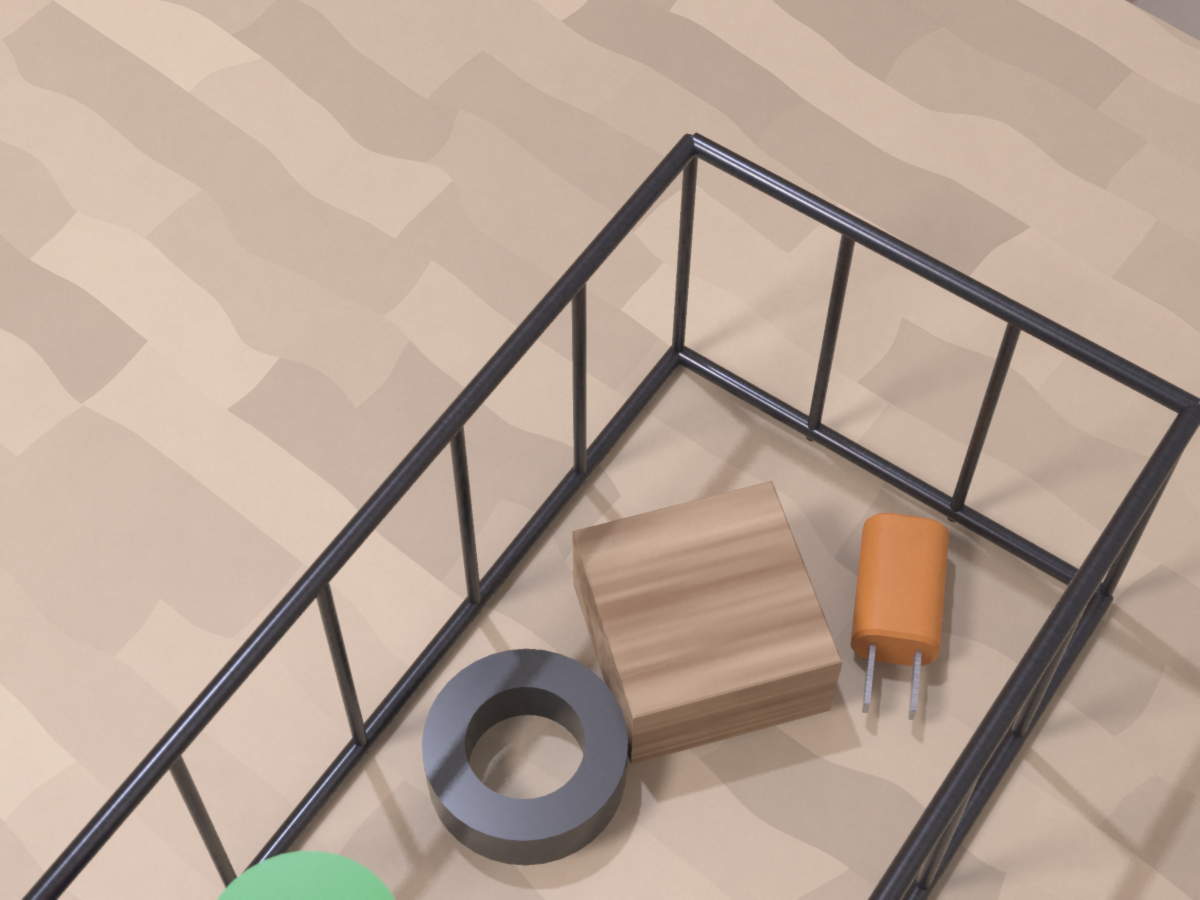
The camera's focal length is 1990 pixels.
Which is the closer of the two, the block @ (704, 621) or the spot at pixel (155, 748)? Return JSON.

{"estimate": "spot at pixel (155, 748)"}

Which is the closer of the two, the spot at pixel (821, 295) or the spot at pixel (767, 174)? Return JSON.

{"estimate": "spot at pixel (767, 174)"}

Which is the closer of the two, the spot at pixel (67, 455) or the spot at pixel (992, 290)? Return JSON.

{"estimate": "spot at pixel (992, 290)"}

